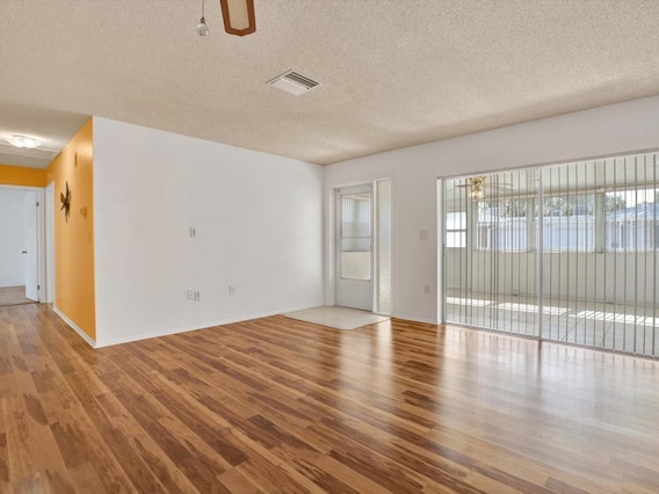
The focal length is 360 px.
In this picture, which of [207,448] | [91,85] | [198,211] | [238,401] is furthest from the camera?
[198,211]

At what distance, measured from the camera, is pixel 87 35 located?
2.50m

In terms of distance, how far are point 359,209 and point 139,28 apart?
14.5 ft

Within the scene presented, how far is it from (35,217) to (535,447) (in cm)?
865

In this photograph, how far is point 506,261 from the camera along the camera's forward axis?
525 cm

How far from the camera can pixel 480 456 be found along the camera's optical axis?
6.60 ft

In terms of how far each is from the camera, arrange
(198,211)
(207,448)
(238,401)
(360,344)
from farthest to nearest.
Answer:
(198,211) > (360,344) > (238,401) > (207,448)

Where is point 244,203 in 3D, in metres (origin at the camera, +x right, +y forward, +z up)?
(-1.31, 5.61, 0.67)

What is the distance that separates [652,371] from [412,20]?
366 centimetres

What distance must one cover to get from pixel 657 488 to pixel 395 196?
4430 mm

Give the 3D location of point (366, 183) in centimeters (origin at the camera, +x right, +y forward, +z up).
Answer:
(62, 618, 107)

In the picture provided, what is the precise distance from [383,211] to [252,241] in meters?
2.19

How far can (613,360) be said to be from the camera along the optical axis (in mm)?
3609

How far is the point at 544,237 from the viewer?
4365 mm

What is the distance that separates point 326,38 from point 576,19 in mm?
1599

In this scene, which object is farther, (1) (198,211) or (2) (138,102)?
(1) (198,211)

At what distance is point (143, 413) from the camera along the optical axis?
8.42 ft

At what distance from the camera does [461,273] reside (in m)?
5.25

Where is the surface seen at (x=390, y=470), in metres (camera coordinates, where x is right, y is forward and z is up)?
(0.32, 1.90, -1.17)

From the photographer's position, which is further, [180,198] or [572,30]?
[180,198]

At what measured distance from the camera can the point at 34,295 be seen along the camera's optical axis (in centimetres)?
731

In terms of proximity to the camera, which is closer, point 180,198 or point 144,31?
point 144,31

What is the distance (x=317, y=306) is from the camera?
21.9ft
